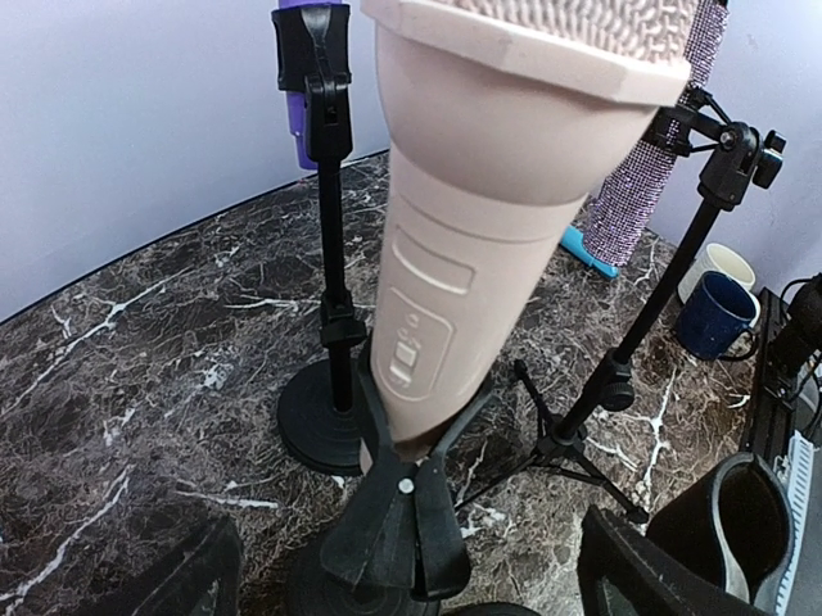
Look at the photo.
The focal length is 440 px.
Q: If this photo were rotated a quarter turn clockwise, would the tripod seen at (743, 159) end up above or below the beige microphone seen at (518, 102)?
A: Below
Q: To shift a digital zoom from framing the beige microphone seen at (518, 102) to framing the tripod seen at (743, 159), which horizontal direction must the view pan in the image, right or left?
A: Right
